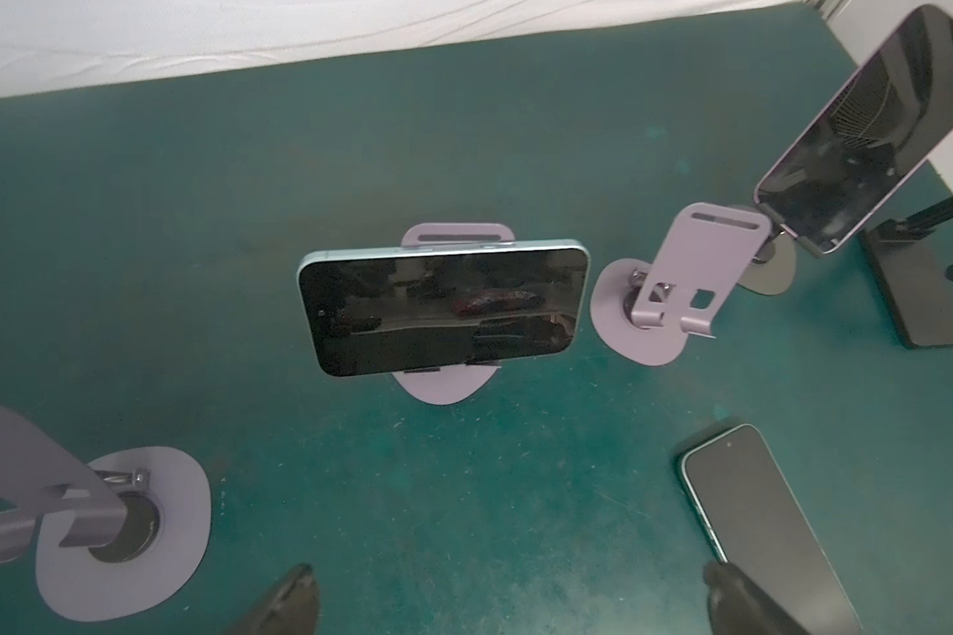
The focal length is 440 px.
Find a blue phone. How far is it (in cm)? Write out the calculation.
Pixel: (444, 313)
Edges: (306, 315), (581, 299)
Apparent size = √((581 - 306)² + (315 - 299)²) = 275 px
True size ≈ 14.5 cm
Depth = focal length · true size / apparent size = 440 · 14.5 / 275 = 23.2 cm
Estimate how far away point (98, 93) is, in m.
0.34
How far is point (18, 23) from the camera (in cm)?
30.1
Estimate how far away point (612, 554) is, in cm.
28.8
